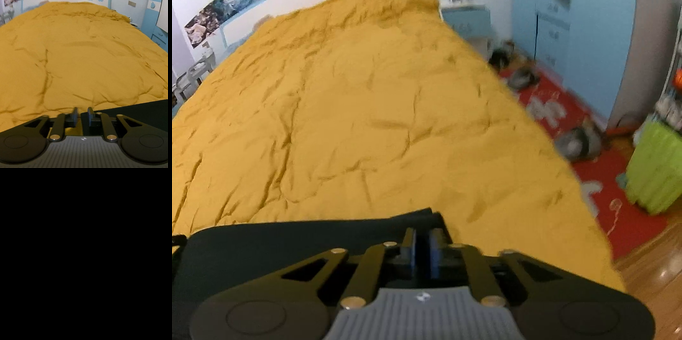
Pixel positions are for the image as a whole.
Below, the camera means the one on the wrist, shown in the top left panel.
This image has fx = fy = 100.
Guess how far the wide mustard-yellow bedspread seen at x=78, y=62 is from the lens. In centimeters, please. Roughly is fine. Reply in plain English.
I'd say 24 cm.

How far off is point x=32, y=113 from whoever took this picture, in centimeters? Roughly is fine. Reply in plain English.
Around 15 cm.

is the yellow bedspread seen at x=83, y=58 more distant from the lens than the black pants seen at x=147, y=116
yes

How far from the camera would you say point x=112, y=66 is, in centimeters? Roughly is fine. Reply in plain English.
That's 24 cm.

Is point x=81, y=101 nearer to the point the photo was taken from than point x=9, y=71?
yes

Order point x=152, y=22 and point x=95, y=94 by distance to the camera: which is closest? Reply in plain English.
Point x=95, y=94 is closer.

How far do you reckon the black pants seen at x=147, y=116 is from the yellow bedspread seen at x=83, y=58, in centimeters? Roughly is fine. Reply in plain English.
Straight line: 21 cm.

